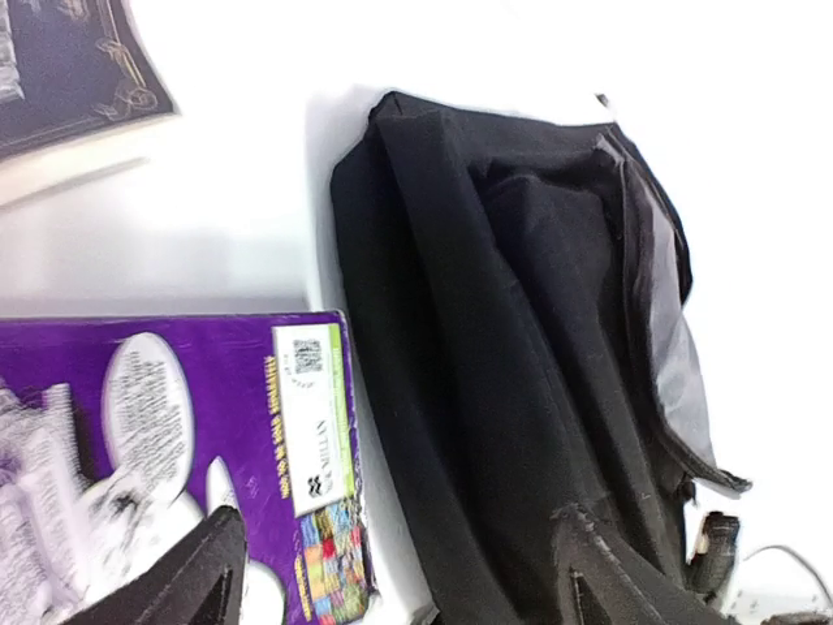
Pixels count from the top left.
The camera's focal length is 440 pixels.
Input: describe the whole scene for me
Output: A folded piece of black fabric, with a grey section on its right side, lies in the middle of a bright white surface. To its left is a purple book or booklet with a white and green label, and a dark cover with ornate trim shows in the top left corner. Dark gripper fingers come in at the bottom edge, and a small dark object and a thin cable are at the lower right.
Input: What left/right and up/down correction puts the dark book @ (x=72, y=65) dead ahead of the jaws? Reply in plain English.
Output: 10.6 cm to the left and 11.3 cm up in the gripper's frame.
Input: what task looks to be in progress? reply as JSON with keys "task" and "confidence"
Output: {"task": "possibly picking up or handling the black fabric item", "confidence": "medium"}
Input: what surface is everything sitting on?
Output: A plain, brightly lit white surface.
